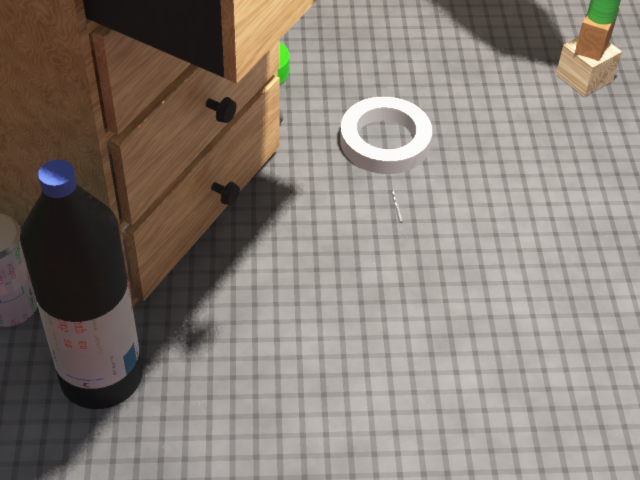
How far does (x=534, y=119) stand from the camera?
1.454 m

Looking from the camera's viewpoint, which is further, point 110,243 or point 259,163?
point 259,163

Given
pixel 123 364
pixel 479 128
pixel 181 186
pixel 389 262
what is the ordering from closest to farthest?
1. pixel 123 364
2. pixel 181 186
3. pixel 389 262
4. pixel 479 128

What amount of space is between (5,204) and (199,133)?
9.09 inches

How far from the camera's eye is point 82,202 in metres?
0.967

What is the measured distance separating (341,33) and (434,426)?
63.2cm

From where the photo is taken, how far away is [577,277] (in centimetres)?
128.7

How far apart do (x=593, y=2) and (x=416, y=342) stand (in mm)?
508

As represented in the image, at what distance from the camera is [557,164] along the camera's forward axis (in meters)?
1.402

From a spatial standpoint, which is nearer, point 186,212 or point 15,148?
point 15,148

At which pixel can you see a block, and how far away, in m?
(593, 38), 1.427 m

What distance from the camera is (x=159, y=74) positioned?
1.055 meters

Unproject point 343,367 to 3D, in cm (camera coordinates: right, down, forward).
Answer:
(2.5, 13.7, 119.8)

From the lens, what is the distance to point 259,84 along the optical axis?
1263 mm

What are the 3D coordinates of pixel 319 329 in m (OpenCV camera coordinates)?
(-0.001, 0.099, 1.229)

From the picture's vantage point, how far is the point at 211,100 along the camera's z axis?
1.164m

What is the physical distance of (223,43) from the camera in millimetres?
869

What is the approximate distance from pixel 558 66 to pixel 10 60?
2.543 feet
